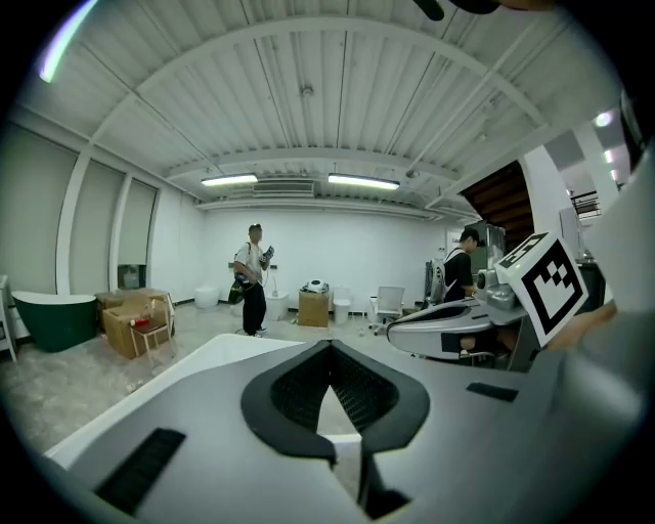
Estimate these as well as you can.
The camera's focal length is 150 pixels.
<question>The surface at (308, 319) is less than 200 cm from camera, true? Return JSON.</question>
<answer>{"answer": false}</answer>
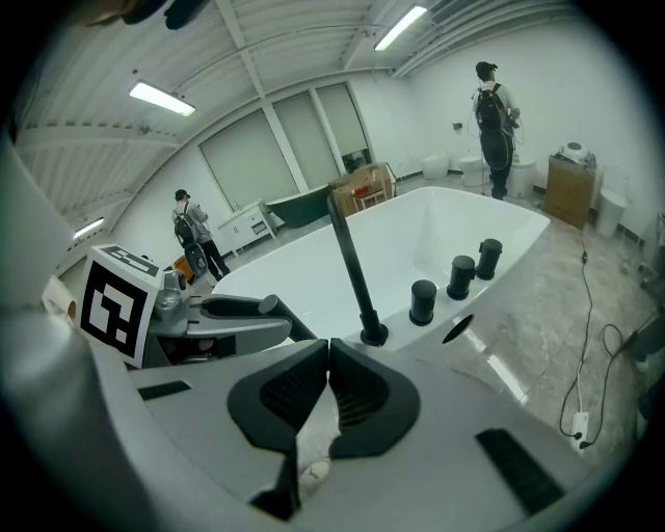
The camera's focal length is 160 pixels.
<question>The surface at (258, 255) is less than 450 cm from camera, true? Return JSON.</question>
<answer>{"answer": true}</answer>
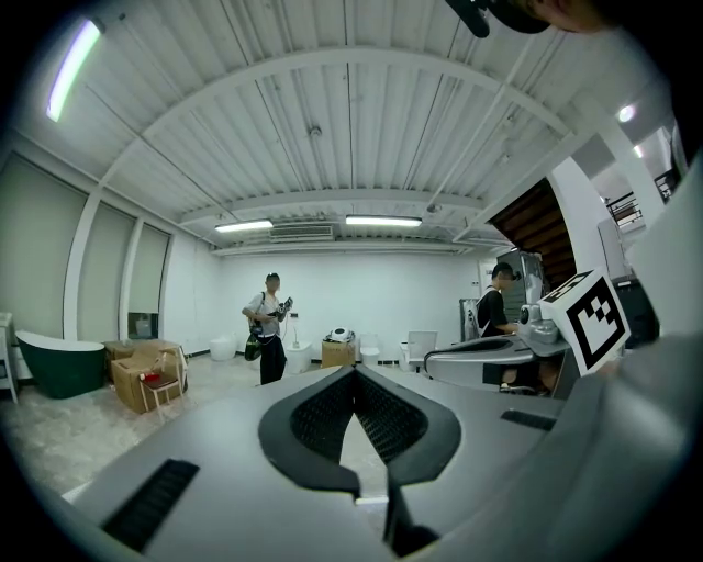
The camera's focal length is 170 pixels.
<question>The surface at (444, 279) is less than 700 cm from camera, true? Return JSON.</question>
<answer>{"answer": true}</answer>
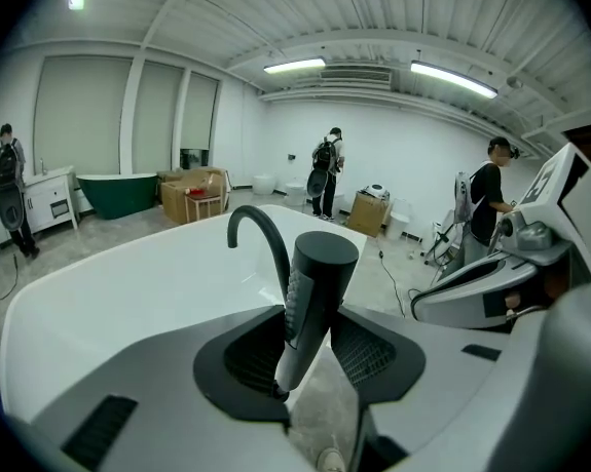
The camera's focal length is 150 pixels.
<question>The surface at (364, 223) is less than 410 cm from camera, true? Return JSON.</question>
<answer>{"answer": true}</answer>
